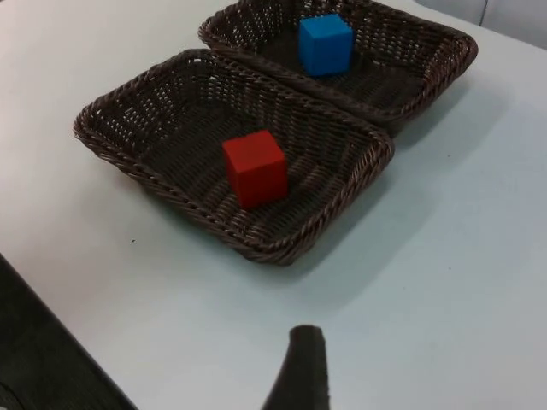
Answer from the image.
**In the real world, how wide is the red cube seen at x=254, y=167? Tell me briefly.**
Maybe 5.8 cm.

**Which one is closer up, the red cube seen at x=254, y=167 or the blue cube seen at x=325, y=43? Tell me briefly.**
The red cube.

